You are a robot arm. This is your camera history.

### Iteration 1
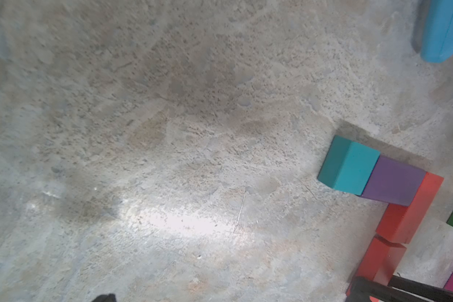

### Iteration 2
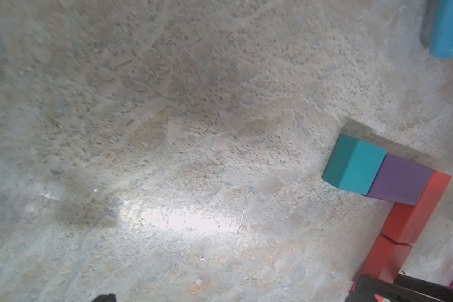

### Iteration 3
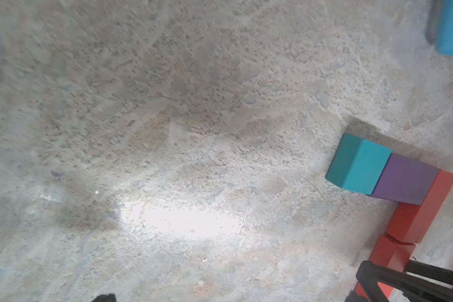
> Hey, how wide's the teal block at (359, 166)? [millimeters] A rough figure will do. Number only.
31
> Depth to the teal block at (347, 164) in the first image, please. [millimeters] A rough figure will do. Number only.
148
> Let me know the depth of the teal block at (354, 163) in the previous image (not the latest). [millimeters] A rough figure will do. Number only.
145
